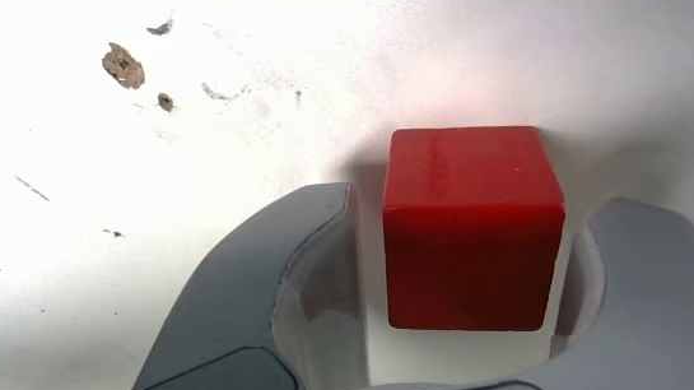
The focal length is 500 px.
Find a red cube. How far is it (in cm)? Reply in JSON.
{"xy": [473, 198], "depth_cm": 11.1}
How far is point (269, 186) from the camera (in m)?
0.160
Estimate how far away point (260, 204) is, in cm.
16.5
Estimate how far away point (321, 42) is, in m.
0.130
